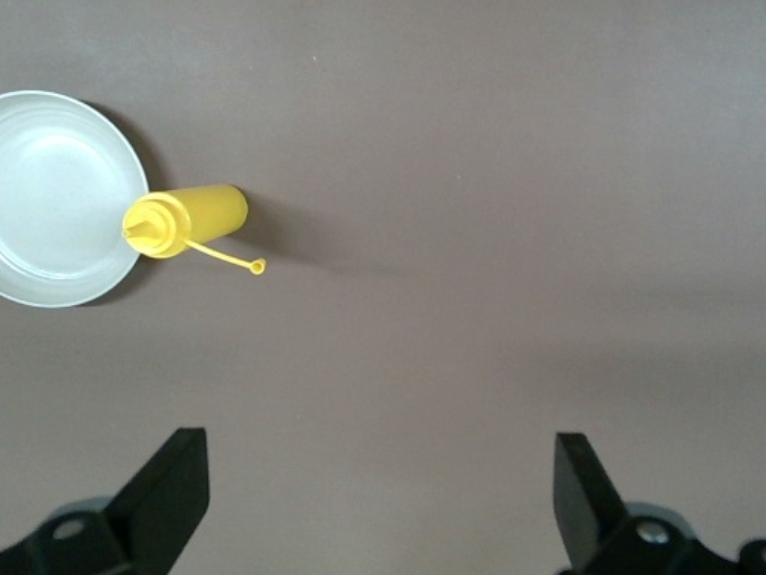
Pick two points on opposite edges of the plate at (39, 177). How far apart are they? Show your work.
True size ≈ 19.7 cm
Edges: (21, 302), (54, 93)
Size in the image = √((54 - 21)² + (302 - 93)²) = 212 px
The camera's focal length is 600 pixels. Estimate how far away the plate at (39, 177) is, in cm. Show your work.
Distance from the camera = focal length × true size / size in the image = 600 × 19.7 / 212 = 55.8 cm
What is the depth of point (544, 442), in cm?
58.5
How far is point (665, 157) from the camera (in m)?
0.544
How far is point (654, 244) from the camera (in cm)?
55.6
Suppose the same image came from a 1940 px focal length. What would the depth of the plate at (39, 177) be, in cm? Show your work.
Distance from the camera = focal length × true size / size in the image = 1940 × 19.7 / 212 = 180.3 cm
